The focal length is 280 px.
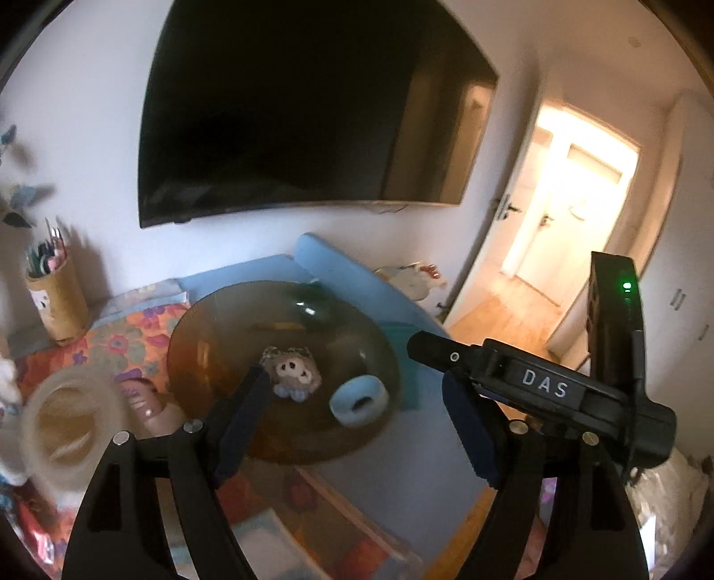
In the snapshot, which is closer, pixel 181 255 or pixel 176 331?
pixel 176 331

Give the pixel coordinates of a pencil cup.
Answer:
(56,299)

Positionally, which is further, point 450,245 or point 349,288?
point 450,245

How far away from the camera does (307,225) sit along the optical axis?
0.583 m

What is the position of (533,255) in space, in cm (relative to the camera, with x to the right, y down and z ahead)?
(223.8, -52.9, 285.8)

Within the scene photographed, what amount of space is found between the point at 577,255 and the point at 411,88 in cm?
329.0

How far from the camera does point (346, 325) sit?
38.3cm

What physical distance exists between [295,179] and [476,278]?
1.561 meters

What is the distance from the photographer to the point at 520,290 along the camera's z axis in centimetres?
292.9

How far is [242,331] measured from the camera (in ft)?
1.082

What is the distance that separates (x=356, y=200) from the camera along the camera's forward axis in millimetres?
495

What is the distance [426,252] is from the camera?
108.2cm

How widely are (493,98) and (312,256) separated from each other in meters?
0.729

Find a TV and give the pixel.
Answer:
(304, 107)

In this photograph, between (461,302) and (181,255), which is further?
(461,302)

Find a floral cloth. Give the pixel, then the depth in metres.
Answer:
(125, 343), 0.294 metres

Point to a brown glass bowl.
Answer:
(214, 348)

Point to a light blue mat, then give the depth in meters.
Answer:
(392,464), 0.286 meters

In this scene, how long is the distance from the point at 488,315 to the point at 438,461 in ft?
7.268

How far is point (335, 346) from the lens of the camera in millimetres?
369

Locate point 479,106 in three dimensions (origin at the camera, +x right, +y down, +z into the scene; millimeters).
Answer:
(350, -533, 570)

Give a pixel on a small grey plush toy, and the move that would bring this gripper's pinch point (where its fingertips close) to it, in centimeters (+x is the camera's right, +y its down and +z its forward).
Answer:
(292,372), offset (-7.3, 5.4, 18.4)

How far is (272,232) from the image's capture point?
52.7cm
